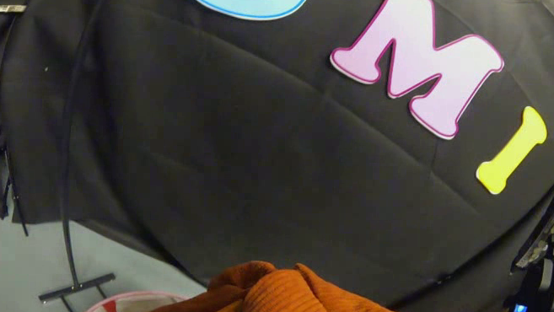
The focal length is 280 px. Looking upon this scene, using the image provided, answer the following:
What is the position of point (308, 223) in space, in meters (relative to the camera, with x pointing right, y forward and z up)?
(0.083, 0.675, -0.196)

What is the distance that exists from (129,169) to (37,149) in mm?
374

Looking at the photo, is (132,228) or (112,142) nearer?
(112,142)

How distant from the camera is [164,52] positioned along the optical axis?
532 millimetres

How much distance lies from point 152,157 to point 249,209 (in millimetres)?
303

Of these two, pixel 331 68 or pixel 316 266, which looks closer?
pixel 331 68

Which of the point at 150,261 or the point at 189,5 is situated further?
the point at 150,261

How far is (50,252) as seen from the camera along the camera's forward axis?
669 mm

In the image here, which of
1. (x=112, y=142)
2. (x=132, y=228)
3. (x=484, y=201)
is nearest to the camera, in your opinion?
(x=484, y=201)

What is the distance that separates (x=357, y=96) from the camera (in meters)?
0.521

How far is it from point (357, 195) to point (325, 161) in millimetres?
124

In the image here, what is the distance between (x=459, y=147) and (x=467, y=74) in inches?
7.43

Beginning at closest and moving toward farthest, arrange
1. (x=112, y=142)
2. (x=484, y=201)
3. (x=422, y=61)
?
(x=422, y=61) → (x=484, y=201) → (x=112, y=142)

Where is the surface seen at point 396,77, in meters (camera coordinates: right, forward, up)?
(0.242, 0.486, 0.183)

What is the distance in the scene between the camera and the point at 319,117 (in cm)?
55.4

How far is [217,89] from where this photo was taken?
55.8cm

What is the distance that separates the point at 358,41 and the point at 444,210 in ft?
1.627

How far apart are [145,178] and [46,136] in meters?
0.398

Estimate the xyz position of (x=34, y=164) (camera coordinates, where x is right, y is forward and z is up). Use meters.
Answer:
(-0.820, 0.640, -0.011)

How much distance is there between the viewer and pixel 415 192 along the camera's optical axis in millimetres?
584

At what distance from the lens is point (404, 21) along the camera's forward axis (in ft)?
1.415

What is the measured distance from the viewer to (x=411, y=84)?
0.485m

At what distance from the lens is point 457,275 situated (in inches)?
26.07
